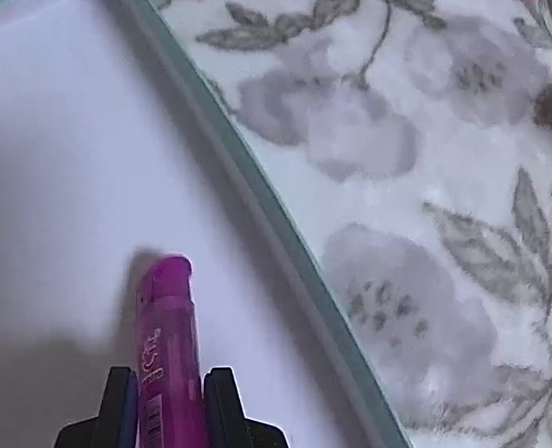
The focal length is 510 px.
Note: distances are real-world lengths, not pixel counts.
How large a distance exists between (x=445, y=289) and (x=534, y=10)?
0.171m

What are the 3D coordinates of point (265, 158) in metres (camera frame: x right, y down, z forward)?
(-0.003, -0.023, 0.175)

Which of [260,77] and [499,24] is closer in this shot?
[260,77]

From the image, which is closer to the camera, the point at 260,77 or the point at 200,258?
the point at 200,258

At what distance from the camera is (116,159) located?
0.547ft

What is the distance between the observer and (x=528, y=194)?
0.597 ft

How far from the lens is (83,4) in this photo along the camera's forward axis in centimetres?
19.2

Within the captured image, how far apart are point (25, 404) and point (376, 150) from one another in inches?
5.78

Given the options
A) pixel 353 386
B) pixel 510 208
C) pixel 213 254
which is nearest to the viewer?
pixel 353 386

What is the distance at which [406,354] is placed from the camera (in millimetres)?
155

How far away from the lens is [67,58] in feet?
0.593

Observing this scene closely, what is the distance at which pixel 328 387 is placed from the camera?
0.147 m

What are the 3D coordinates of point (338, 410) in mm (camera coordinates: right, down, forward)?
(20, 55, 144)

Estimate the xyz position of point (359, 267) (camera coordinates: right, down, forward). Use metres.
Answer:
(0.028, 0.014, 0.164)

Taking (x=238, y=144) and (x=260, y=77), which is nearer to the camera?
(x=238, y=144)

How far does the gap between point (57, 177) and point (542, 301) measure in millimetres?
180

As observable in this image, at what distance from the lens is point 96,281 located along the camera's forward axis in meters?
0.151

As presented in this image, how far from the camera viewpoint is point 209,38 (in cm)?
19.2

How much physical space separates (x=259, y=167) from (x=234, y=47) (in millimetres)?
77

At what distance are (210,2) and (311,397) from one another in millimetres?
160

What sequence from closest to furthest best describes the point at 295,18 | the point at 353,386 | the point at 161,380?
the point at 161,380 < the point at 353,386 < the point at 295,18

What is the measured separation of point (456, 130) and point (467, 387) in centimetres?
9.5

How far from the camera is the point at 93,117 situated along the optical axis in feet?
0.564
